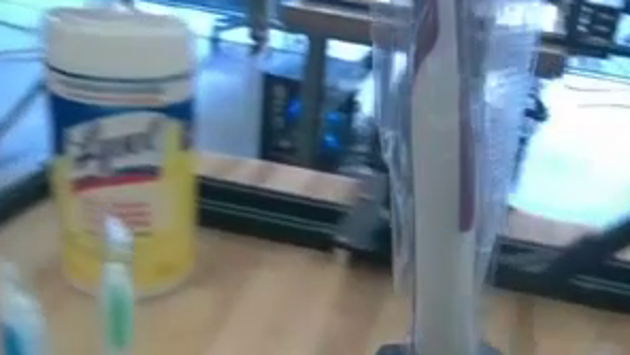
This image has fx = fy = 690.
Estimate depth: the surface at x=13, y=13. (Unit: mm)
Close to 4791 mm.
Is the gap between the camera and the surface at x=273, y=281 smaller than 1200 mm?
Yep
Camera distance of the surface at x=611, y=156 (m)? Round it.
I'd say 3.39 m.
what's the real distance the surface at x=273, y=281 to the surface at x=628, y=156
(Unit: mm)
Just about 3257 mm.
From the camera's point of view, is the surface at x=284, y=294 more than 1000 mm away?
Nope
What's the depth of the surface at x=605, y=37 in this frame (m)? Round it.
The depth is 2.06 m.
